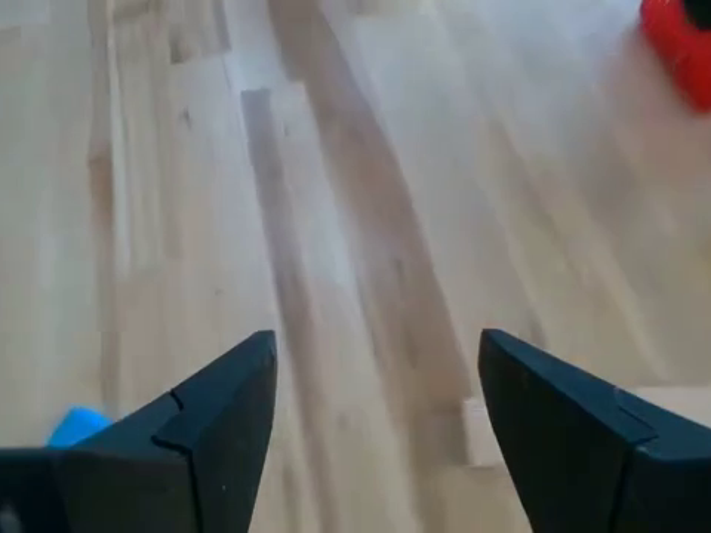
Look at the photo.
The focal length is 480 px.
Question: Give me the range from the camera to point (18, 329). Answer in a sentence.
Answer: Measured from the camera, point (18, 329) is 25.7 cm away.

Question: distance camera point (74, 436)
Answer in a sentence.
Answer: Measured from the camera, point (74, 436) is 21.9 cm away.

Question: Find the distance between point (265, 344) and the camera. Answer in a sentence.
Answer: The depth of point (265, 344) is 9.6 cm.

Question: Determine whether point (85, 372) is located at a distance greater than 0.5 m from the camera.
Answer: No

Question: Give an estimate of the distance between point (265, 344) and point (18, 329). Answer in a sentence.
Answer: A string stretched from point (265, 344) to point (18, 329) would measure 23.4 cm.

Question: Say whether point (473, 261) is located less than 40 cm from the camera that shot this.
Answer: Yes

